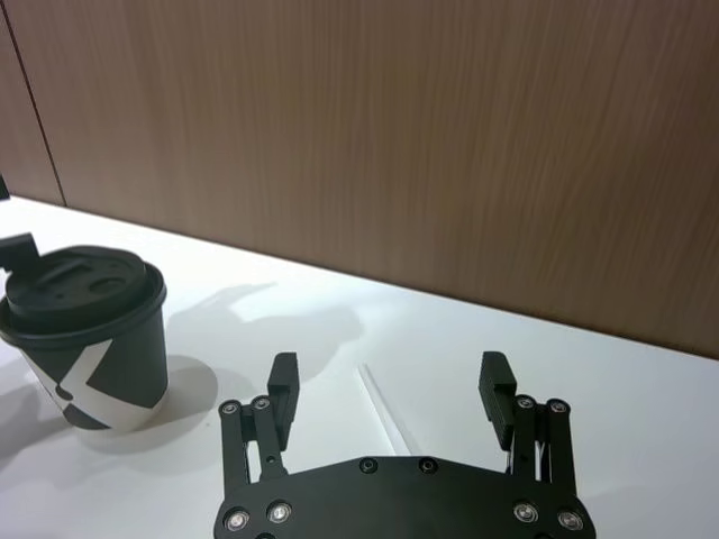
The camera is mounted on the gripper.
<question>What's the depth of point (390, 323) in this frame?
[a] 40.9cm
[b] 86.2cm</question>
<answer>a</answer>
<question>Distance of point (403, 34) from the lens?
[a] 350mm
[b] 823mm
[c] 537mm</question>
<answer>a</answer>
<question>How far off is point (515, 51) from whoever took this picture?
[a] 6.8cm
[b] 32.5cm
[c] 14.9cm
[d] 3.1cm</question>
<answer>b</answer>
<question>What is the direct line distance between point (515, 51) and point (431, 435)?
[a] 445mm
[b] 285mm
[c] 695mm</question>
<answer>b</answer>
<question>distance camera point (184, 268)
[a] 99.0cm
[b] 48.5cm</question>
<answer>b</answer>
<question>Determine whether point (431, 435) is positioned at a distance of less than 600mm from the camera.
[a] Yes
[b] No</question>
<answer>a</answer>
